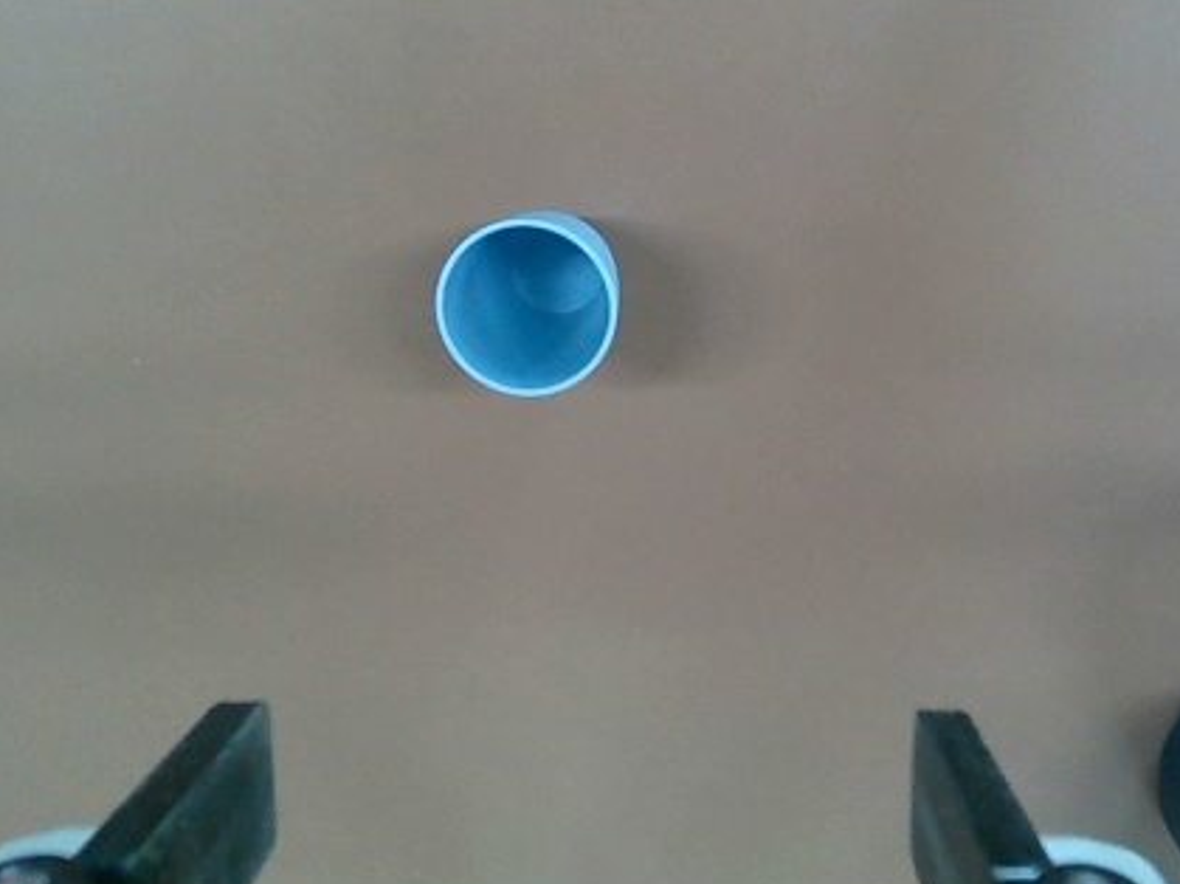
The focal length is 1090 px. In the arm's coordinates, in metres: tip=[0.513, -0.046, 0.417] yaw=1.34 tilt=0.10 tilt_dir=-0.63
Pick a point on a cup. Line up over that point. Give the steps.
Cup: at (528, 291)
Going straight down, the gripper lands at: (677, 285)
Gap right in the picture ≈ -0.080 m
Gap up in the picture ≈ -0.002 m
Picture right, in the arm's axes = (cos(yaw), sin(yaw)) = (cos(1.34), sin(1.34)) = (0.229, 0.973)
Picture up, in the arm's axes = (-sin(yaw), cos(yaw)) = (-0.973, 0.229)
Move = gap right × picture right + gap up × picture up = -0.080 × (0.229, 0.973) + (-0.002) × (-0.973, 0.229) = (-0.016, -0.078) m
Target = tip + move = (0.513, -0.046) + (-0.016, -0.078) = (0.497, -0.124) m
Distance to move = √((-0.016)² + (-0.078)²) = 0.080 m
Lined up before the move (within 0.02 m)? 0.080 ≥ 0.02, so no
